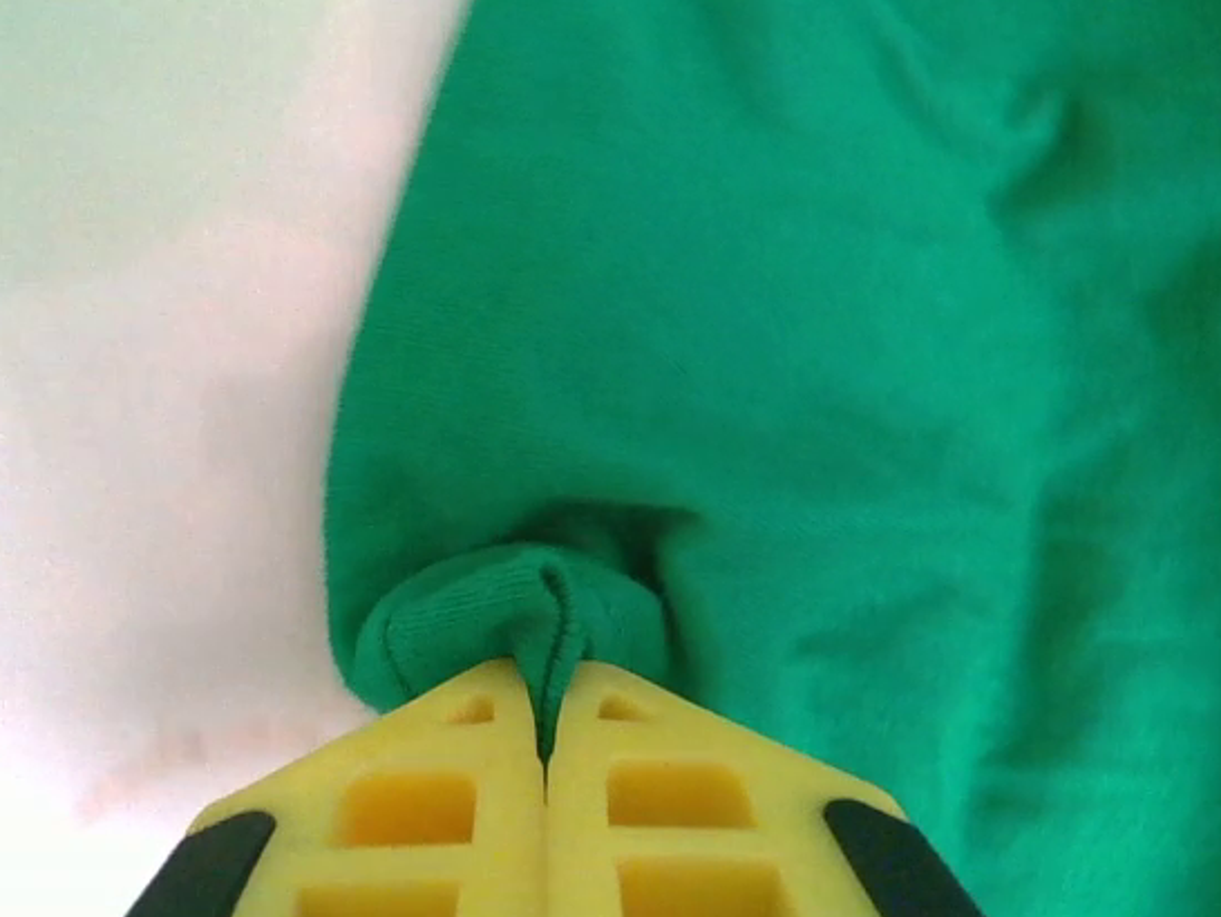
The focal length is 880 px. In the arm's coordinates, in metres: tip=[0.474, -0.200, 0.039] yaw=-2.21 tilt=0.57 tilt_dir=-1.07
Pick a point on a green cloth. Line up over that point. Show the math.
Green cloth: pixel (799, 374)
Spot straight below the gripper: (506, 664)
Gap right in the picture ≈ 0.043 m
Gap up in the picture ≈ 0.037 m
Picture right, in the arm's axes = (cos(yaw), sin(yaw)) = (cos(-2.21), sin(-2.21)) = (-0.597, -0.803)
Picture up, in the arm's axes = (-sin(yaw), cos(yaw)) = (0.803, -0.597)
Move = gap right × picture right + gap up × picture up = 0.043 × (-0.597, -0.803) + 0.037 × (0.803, -0.597) = (0.004, -0.057) m
Target = tip + move = (0.474, -0.200) + (0.004, -0.057) = (0.478, -0.257) m
Distance to move = √(0.004² + (-0.057)²) = 0.057 m
Lined up before moving (within 0.02 m)? 0.057 ≥ 0.02, so no
